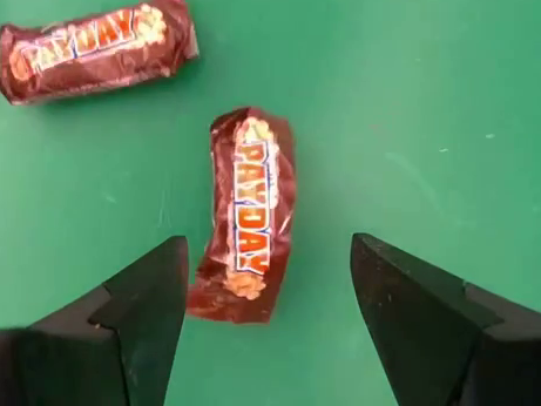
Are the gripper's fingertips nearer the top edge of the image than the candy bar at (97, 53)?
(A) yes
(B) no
B
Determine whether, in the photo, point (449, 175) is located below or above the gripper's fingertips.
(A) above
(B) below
A
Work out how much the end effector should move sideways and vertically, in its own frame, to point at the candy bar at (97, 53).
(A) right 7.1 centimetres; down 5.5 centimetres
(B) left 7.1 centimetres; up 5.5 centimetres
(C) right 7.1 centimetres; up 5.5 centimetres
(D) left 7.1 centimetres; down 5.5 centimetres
B
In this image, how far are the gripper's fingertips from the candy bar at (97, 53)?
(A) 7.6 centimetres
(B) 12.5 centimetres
B
